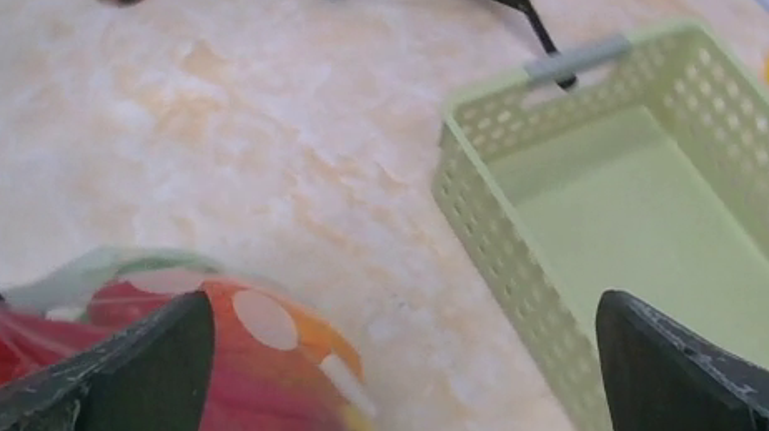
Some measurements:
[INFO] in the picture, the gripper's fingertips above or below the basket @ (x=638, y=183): Below.
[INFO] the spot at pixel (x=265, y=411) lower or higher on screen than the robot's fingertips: Lower.
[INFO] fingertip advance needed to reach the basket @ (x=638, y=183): 26 centimetres.
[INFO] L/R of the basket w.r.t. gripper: Right.
